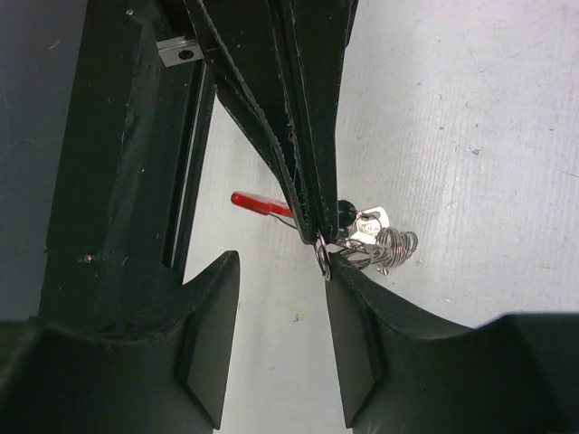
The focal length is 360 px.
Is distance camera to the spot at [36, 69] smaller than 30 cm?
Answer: no
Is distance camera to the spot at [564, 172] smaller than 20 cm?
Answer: no
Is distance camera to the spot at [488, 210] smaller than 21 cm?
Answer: no
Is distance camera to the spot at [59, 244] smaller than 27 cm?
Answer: no
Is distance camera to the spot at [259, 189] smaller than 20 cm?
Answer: no
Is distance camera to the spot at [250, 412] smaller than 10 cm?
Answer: no
